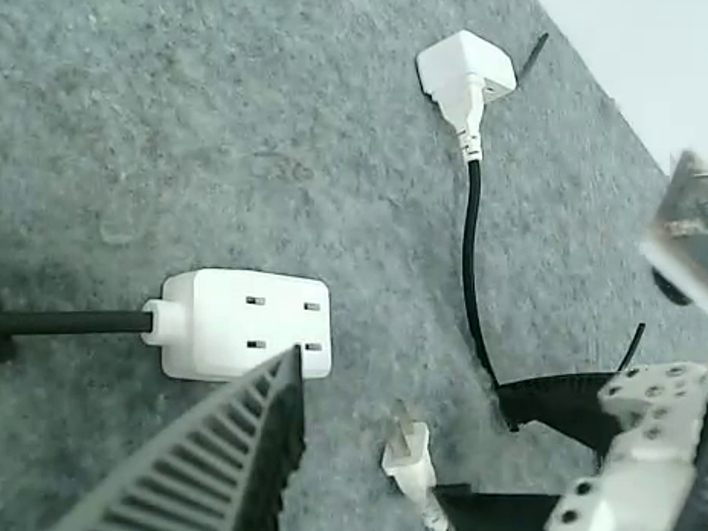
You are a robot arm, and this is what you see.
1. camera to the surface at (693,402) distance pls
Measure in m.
0.197 metres
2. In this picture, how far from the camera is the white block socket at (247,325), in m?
0.187 metres
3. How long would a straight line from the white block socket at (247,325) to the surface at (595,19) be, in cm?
39.8 centimetres
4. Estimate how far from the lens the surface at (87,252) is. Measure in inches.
7.0 inches
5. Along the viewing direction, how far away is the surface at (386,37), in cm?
31.2 centimetres
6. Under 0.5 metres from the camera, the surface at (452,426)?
yep
